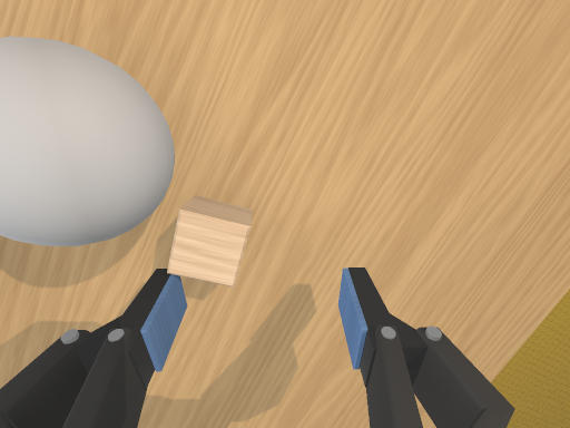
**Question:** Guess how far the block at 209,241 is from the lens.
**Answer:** Around 111 mm.

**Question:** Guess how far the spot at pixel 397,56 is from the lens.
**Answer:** Around 126 mm.

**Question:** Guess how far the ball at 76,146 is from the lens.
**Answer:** Around 69 mm.

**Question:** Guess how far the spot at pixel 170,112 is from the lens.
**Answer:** Around 124 mm.

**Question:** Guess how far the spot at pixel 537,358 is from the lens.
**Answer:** Around 1326 mm.

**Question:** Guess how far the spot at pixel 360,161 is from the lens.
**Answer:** Around 137 mm.

